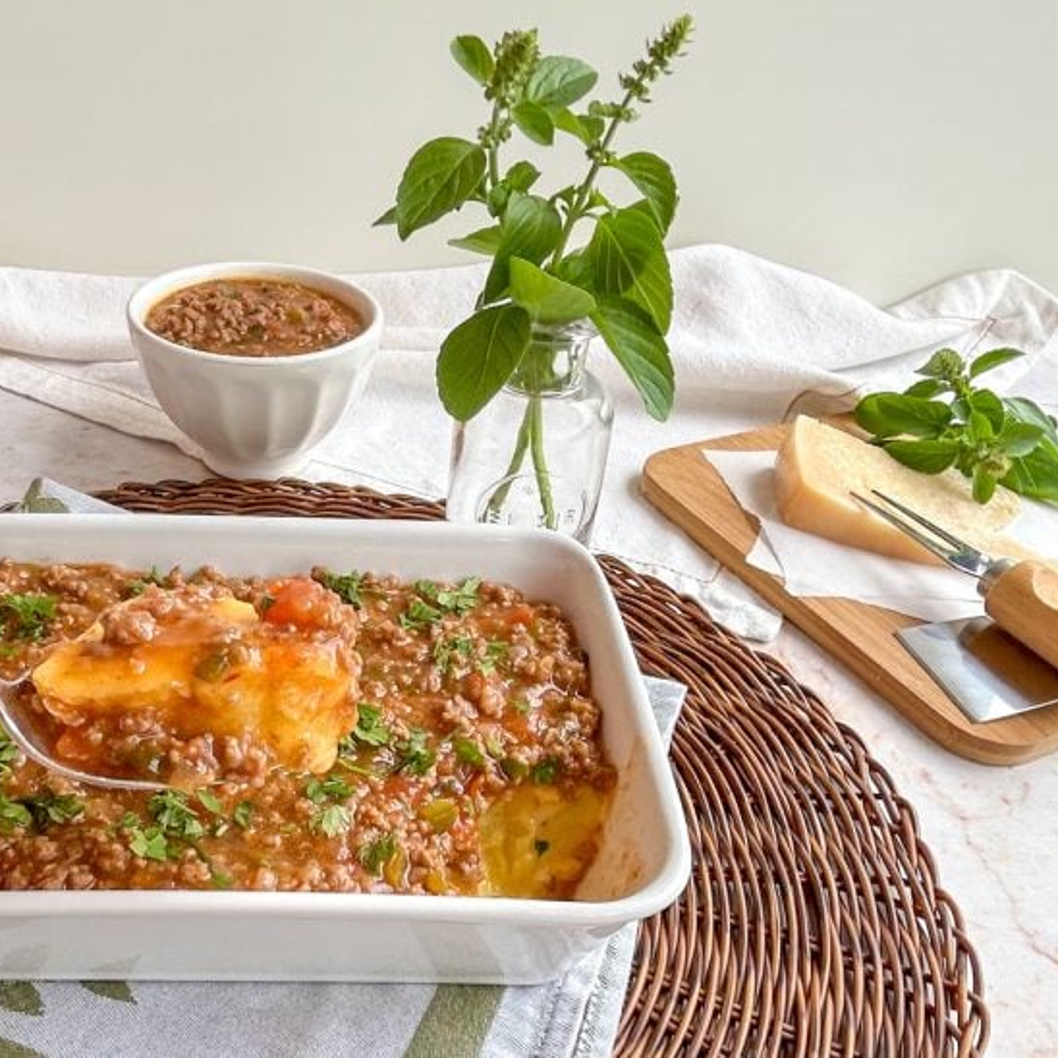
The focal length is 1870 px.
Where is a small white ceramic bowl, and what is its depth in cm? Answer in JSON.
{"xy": [255, 387], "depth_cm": 69.9}
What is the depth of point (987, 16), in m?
0.888
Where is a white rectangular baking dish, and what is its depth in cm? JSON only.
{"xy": [213, 916], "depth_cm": 49.5}
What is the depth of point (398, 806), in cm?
55.8
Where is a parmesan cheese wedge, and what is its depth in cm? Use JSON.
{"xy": [867, 470], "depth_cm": 77.8}
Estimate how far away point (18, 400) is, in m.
0.835
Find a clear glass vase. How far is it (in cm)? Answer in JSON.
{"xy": [537, 441], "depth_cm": 66.9}
